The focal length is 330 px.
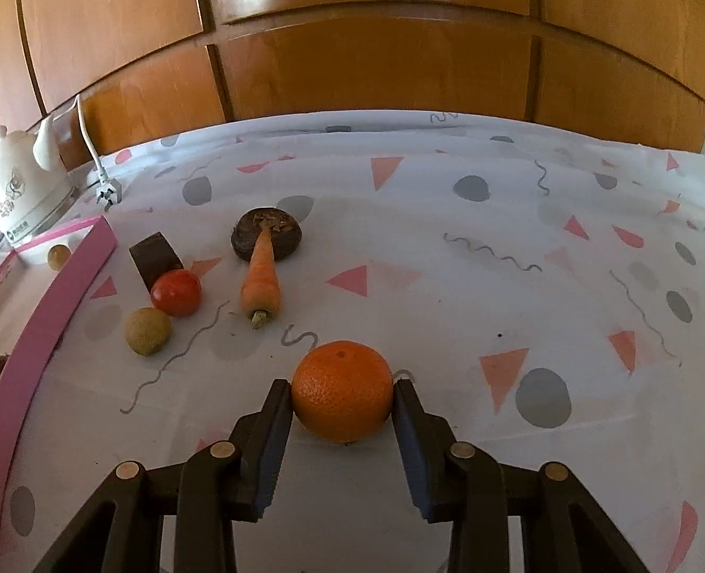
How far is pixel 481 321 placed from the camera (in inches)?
6.22

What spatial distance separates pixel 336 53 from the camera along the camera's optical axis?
12.08 inches

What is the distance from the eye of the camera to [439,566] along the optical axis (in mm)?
79

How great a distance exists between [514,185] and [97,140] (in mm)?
586

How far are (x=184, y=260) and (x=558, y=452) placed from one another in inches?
9.80

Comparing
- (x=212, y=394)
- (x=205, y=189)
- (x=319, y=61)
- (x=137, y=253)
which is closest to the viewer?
(x=212, y=394)

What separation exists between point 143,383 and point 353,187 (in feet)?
0.655

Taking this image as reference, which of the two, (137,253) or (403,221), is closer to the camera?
(137,253)

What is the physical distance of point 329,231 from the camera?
0.217 meters

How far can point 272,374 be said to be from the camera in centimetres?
14.4

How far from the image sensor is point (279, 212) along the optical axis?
8.18 inches

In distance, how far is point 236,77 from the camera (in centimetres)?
32.8

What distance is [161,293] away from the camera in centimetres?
15.9

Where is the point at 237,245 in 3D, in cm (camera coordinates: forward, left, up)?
(19.6, 7.3, 2.7)

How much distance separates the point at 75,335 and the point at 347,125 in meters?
0.345

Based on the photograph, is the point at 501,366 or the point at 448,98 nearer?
the point at 501,366

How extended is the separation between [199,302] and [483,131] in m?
0.340

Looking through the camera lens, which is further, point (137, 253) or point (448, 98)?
point (448, 98)

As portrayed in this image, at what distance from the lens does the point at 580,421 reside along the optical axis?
11.1cm

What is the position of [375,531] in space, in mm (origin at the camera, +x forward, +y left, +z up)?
(92, -9, -88)

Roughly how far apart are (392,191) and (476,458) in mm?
209

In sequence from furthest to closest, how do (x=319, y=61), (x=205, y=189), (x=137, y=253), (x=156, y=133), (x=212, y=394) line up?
(x=156, y=133)
(x=319, y=61)
(x=205, y=189)
(x=137, y=253)
(x=212, y=394)

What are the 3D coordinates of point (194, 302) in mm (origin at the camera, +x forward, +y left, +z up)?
(169, 90, -8)
